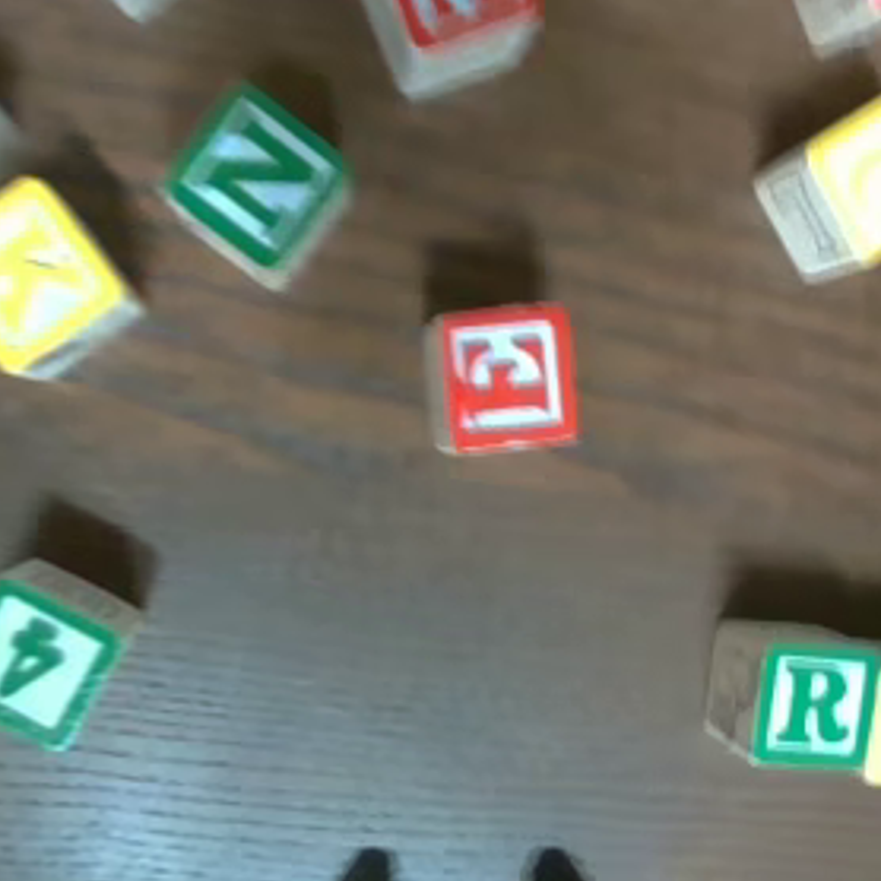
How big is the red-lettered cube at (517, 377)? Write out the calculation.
True size: about 3.3 cm
Edges: (428, 387), (573, 372)
Apparent size = sqrt((573 - 428)^2 + (387 - 372)^2) = 146 px
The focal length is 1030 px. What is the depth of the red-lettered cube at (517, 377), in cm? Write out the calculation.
Distance = focal length * true size / apparent size = 1030 * 3.3 / 146 = 23.3 cm
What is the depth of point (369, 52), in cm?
24.7
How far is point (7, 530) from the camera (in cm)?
24.7
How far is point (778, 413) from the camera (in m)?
0.27
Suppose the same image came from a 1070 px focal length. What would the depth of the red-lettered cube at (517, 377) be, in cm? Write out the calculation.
Distance = focal length * true size / apparent size = 1070 * 3.3 / 146 = 24.2 cm
